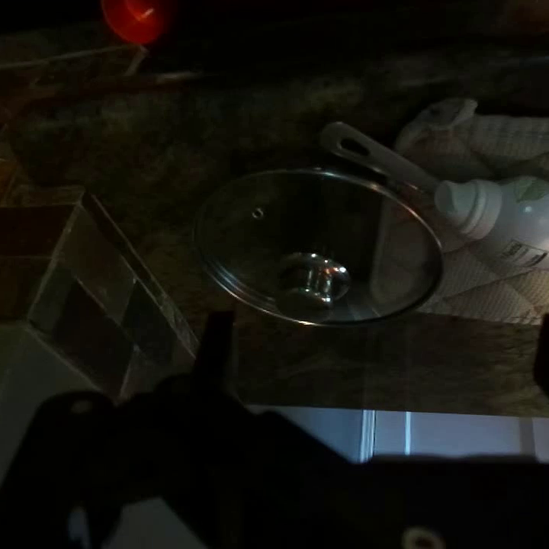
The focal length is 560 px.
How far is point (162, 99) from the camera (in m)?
0.346
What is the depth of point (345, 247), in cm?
42.4
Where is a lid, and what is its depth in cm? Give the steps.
Location: (317, 248)
Edge pixels: (197, 246), (439, 246)
Size in the image = 439 − 197 = 242 px
Actual size ≈ 18.8 cm
Depth = focal length × actual size ÷ size in the image = 560 × 18.8 ÷ 242 = 43.5 cm
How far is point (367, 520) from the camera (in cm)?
7.2
